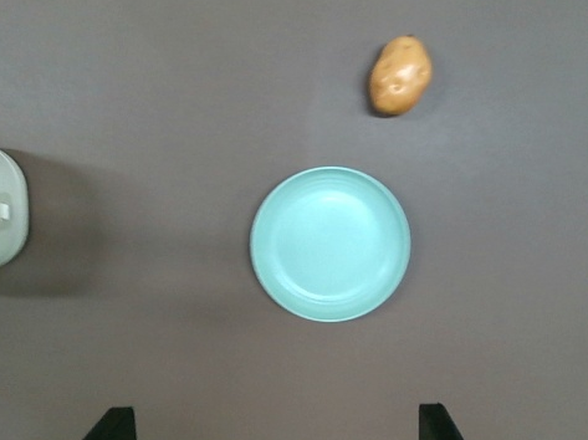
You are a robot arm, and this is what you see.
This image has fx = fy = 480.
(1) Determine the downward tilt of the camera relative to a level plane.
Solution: 84°
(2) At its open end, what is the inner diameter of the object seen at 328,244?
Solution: 0.185 m
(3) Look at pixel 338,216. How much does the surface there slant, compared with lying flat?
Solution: 1°
